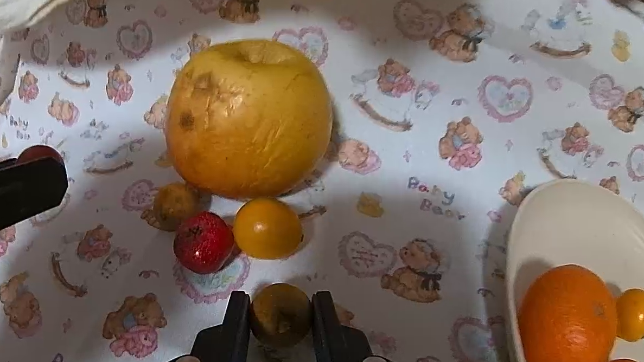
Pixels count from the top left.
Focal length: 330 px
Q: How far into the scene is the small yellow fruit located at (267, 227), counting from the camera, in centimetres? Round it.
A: 14 cm
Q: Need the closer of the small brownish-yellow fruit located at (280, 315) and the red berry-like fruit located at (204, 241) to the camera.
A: The small brownish-yellow fruit
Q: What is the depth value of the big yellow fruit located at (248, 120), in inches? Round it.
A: 5 in
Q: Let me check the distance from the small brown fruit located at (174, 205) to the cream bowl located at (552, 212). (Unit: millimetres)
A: 207 mm
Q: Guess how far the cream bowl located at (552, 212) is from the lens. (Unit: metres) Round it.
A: 0.14 m
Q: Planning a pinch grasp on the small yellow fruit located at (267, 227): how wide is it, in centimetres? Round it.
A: 3 cm
